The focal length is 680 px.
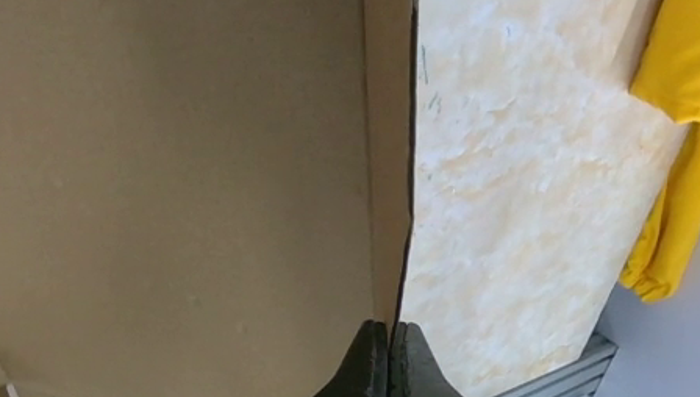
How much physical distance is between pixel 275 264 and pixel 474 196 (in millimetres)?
301

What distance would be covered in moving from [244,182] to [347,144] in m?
0.041

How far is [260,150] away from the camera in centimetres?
17.4

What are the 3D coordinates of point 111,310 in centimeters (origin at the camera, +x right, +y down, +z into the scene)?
(-8.6, 4.1, 24.7)

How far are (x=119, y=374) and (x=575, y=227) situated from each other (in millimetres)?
433

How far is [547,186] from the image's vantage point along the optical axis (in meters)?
0.523

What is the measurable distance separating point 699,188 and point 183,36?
606mm

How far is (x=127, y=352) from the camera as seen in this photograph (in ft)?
0.847

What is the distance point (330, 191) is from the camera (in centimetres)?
16.5

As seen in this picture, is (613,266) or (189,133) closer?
(189,133)

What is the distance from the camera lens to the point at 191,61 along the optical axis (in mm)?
173

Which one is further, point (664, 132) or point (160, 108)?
point (664, 132)

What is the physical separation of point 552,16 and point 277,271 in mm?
310

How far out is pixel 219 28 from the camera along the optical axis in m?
0.163

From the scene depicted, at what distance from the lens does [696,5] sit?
45.3 cm

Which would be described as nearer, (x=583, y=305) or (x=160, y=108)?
(x=160, y=108)

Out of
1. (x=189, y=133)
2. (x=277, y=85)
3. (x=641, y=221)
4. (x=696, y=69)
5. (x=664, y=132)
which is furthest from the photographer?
(x=641, y=221)

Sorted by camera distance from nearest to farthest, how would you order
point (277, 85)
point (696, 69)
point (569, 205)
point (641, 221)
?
point (277, 85) → point (696, 69) → point (569, 205) → point (641, 221)

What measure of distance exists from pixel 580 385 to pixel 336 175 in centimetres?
72.5

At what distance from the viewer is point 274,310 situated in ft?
0.657

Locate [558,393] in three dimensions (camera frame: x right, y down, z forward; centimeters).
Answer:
(24.2, 22.6, 75.6)

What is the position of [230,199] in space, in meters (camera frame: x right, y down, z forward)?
(-0.033, 0.001, 0.189)

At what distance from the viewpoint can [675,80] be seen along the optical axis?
0.470 m
